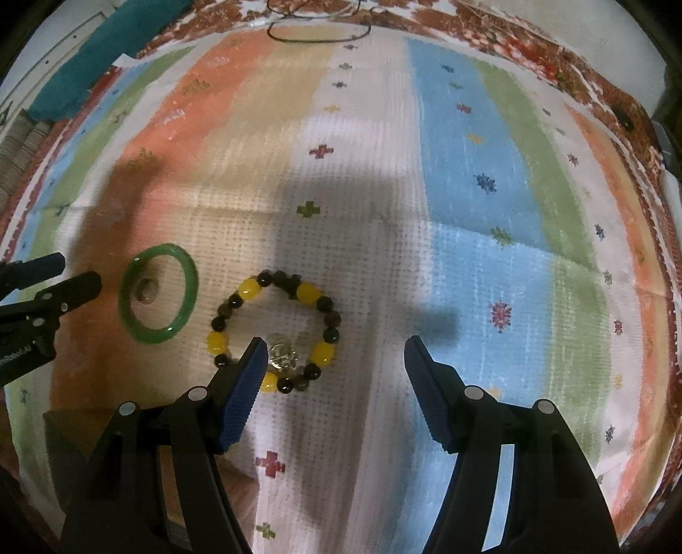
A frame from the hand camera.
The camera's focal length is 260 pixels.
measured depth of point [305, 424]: 135 mm
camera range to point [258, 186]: 182 mm
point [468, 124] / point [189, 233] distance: 284 mm
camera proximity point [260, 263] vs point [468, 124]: Point [260, 263]
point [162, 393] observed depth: 136 mm
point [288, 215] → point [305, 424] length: 135 mm
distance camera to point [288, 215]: 175 mm
